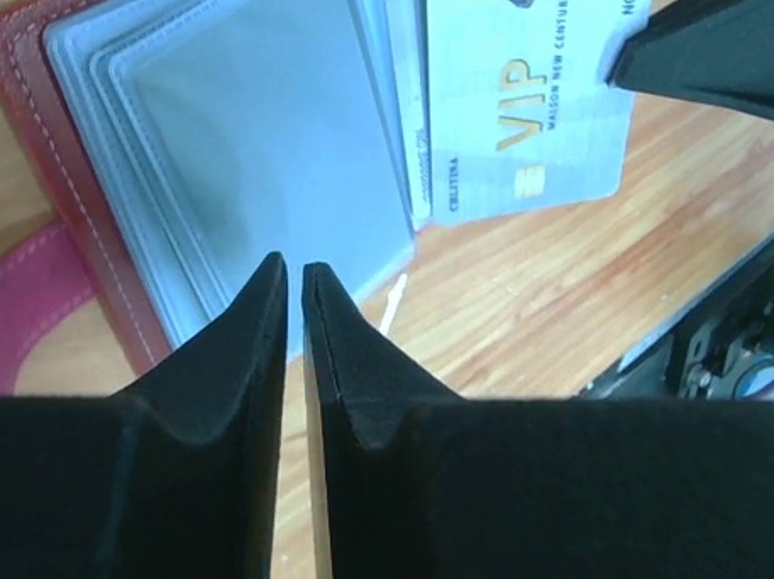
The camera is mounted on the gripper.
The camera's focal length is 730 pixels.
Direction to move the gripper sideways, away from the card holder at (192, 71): right.
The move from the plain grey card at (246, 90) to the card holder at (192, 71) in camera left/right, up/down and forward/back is 1.0 cm to the left, 0.3 cm up and 0.8 cm back.
